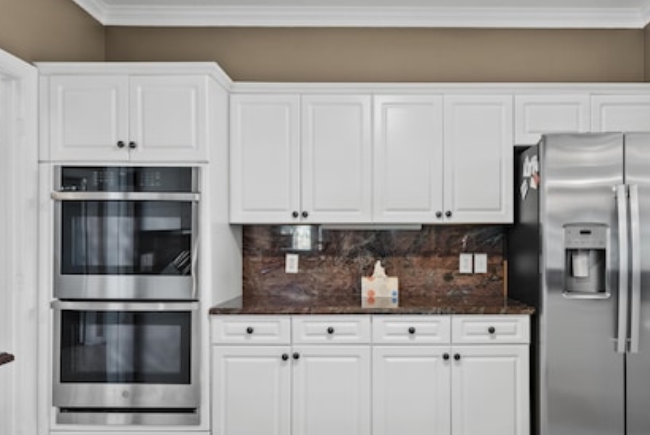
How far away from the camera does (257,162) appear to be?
151 inches

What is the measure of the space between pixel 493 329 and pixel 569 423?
63cm

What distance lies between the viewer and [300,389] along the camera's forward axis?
3484mm

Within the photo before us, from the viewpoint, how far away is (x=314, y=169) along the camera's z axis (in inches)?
150

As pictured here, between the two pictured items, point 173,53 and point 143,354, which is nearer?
point 143,354

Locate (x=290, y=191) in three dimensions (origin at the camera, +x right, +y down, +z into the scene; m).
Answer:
(-0.20, -0.16, 3.81)

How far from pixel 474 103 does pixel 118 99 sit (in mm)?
2059

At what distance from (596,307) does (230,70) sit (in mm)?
2768

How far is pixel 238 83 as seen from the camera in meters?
3.87

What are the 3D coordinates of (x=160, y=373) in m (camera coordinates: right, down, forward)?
(-0.90, 0.87, 3.51)

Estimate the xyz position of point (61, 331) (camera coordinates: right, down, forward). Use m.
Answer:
(-1.45, 0.63, 3.56)

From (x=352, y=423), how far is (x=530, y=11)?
2.88 m

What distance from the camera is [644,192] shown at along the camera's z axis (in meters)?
3.11

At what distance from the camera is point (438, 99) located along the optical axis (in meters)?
3.75

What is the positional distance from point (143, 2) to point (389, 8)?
1615 mm

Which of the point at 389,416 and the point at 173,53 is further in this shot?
the point at 173,53

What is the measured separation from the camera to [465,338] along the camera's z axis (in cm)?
341

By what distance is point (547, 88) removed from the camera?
3710 mm

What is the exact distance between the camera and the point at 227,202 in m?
3.81

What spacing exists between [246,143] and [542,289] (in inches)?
76.4

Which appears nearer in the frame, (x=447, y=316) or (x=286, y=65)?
(x=447, y=316)
